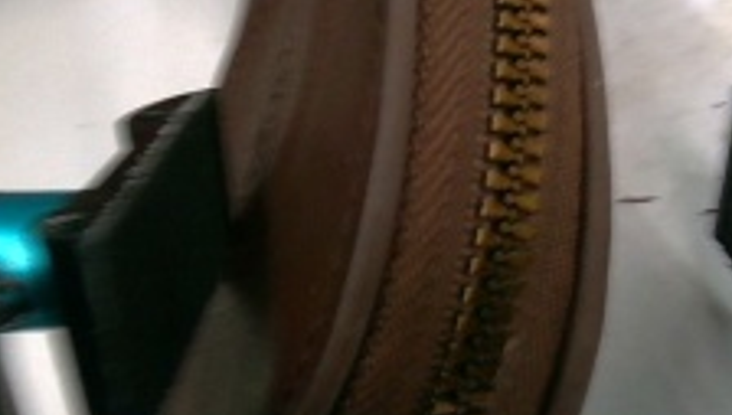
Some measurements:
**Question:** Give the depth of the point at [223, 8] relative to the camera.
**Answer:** 19.2 cm

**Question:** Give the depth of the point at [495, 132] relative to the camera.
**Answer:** 7.4 cm

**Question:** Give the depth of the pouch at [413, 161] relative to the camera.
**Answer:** 7.4 cm

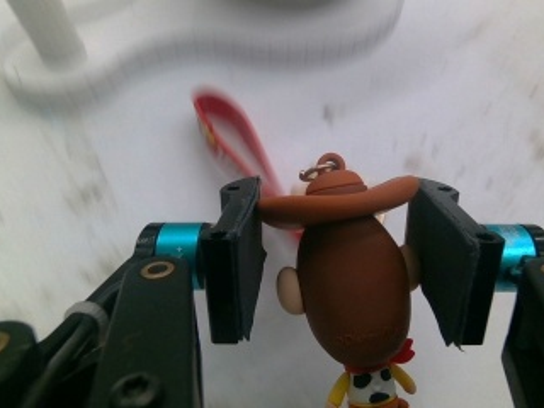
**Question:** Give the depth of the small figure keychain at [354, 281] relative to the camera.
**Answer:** 8.8 cm

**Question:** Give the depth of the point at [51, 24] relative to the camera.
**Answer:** 17.7 cm

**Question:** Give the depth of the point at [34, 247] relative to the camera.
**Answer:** 13.9 cm

